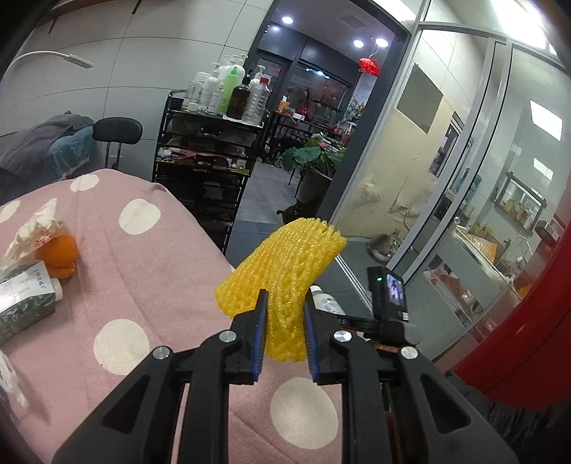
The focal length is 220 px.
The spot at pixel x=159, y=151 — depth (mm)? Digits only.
567
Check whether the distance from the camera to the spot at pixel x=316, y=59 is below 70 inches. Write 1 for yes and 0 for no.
0
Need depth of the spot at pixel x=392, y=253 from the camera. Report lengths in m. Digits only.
2.004
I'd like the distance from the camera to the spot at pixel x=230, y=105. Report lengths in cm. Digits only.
67.8
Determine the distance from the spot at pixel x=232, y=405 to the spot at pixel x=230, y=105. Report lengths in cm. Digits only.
82.0
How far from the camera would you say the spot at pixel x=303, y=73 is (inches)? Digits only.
139.4
